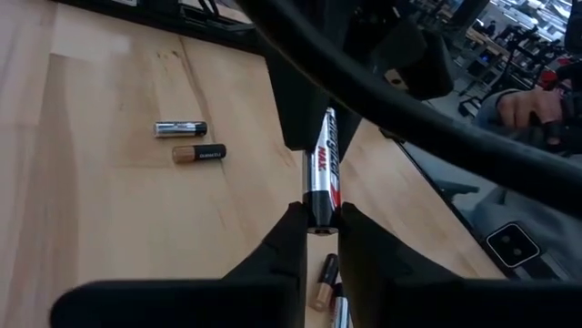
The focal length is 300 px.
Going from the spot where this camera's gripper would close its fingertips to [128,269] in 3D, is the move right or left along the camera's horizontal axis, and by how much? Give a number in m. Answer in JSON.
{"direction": "left", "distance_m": 0.114}

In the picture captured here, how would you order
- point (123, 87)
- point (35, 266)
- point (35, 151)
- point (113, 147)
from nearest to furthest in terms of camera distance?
point (35, 266) < point (35, 151) < point (113, 147) < point (123, 87)

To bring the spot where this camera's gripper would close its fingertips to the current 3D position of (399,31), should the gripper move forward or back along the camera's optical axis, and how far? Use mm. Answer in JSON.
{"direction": "forward", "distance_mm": 26}

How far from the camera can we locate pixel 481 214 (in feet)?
1.479

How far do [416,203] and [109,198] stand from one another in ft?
1.172

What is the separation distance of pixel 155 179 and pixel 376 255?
0.217 meters

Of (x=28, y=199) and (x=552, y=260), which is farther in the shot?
(x=552, y=260)

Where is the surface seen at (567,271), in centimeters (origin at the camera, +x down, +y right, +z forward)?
(12.4, 32.6, 34.5)

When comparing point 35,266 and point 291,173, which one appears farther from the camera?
point 291,173

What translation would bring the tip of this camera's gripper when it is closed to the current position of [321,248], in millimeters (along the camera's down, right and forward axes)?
(55, 16, 158)

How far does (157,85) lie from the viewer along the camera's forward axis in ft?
1.074

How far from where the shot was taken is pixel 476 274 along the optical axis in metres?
0.347

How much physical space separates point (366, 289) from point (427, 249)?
1.014 ft

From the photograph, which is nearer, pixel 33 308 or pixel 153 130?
pixel 33 308

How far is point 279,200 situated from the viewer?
0.287 meters

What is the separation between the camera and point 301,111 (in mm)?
111

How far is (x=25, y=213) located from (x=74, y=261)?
0.148 ft

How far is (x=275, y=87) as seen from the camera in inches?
4.72

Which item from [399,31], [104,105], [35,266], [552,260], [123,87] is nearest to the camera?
[399,31]

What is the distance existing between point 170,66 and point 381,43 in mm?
306

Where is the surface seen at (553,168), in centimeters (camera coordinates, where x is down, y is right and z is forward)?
(0.0, 4.3, 4.8)

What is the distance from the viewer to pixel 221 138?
12.37 inches

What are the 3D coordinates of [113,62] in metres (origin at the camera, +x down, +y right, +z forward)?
(-0.114, -0.197, 0.320)

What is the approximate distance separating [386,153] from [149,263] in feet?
1.237

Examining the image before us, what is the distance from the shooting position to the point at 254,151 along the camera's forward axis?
32.3cm

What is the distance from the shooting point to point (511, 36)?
294.9cm

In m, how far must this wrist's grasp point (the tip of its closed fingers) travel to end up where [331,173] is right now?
0.017
